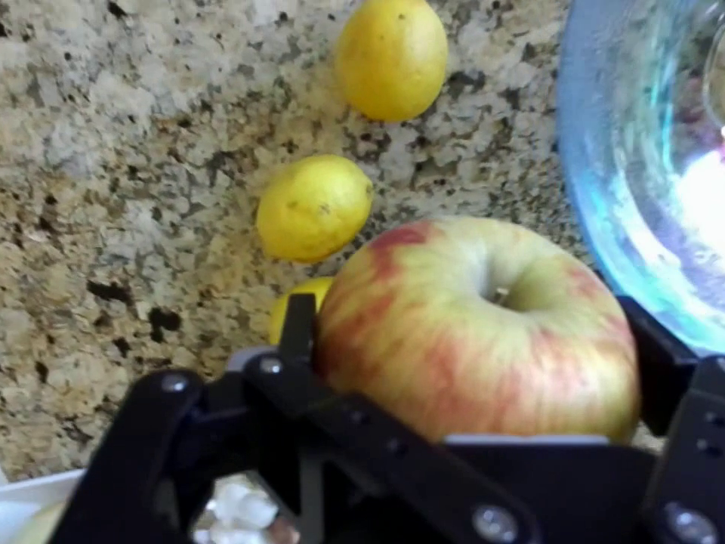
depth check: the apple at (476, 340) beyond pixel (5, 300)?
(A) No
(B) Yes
A
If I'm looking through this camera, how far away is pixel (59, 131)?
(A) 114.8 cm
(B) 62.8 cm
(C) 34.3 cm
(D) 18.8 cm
C
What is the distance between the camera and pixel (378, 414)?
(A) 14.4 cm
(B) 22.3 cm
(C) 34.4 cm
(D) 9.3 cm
D
